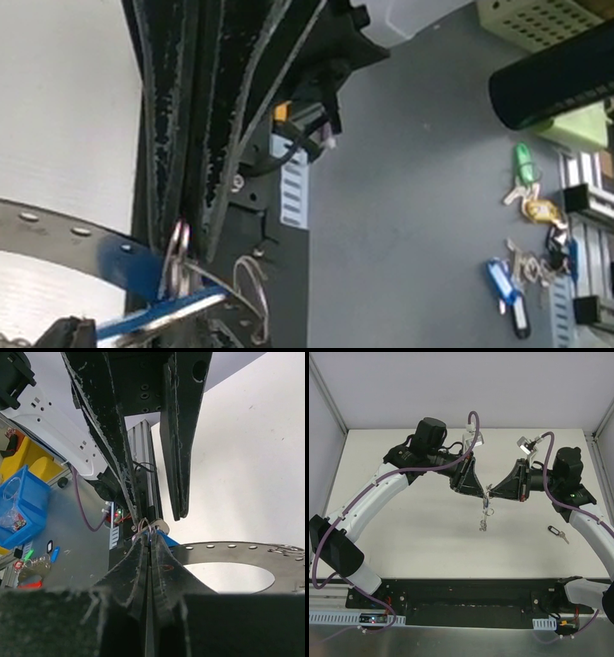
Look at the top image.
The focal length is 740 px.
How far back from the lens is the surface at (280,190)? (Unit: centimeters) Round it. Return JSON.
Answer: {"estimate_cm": 59}
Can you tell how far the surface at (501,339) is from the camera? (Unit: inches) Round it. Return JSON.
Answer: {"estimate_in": 29}
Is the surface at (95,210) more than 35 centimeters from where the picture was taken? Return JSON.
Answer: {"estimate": true}
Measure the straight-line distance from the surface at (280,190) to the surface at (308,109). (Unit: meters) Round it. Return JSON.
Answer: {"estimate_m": 0.07}
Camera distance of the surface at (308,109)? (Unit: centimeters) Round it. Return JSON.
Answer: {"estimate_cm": 60}
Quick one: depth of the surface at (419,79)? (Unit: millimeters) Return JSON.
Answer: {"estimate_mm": 767}
